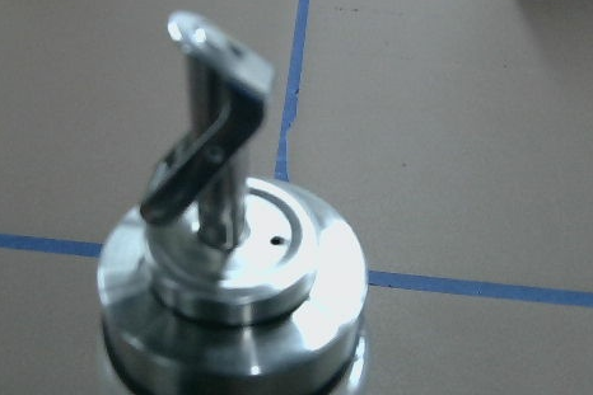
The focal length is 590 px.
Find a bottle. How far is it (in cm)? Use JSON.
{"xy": [230, 278], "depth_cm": 10.0}
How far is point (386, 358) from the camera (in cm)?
28.8
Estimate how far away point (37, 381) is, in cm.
27.0
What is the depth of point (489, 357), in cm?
29.1
